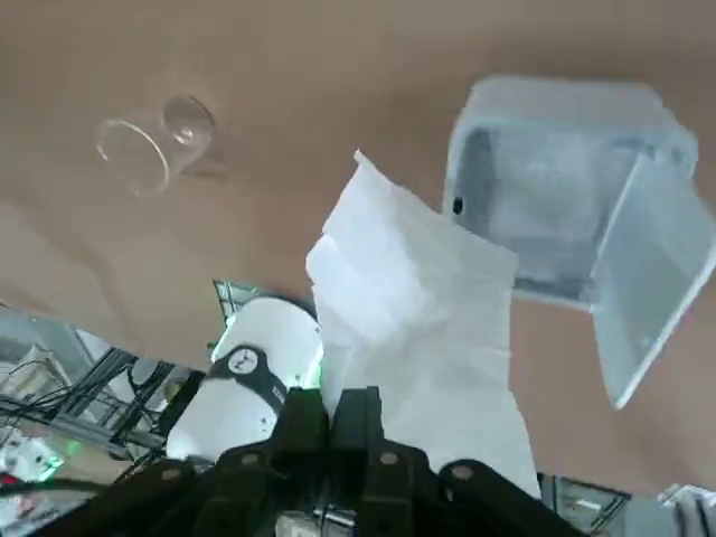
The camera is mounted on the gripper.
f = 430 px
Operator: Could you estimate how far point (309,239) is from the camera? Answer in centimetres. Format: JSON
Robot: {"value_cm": 54.9}
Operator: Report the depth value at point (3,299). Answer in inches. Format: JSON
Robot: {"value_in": 35.5}
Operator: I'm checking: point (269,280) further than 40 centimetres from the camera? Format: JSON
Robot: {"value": true}
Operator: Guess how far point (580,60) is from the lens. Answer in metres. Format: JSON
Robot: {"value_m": 0.344}
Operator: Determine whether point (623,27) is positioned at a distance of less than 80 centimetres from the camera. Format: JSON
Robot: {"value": true}
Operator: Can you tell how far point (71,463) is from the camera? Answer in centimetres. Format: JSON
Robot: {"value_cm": 153.2}
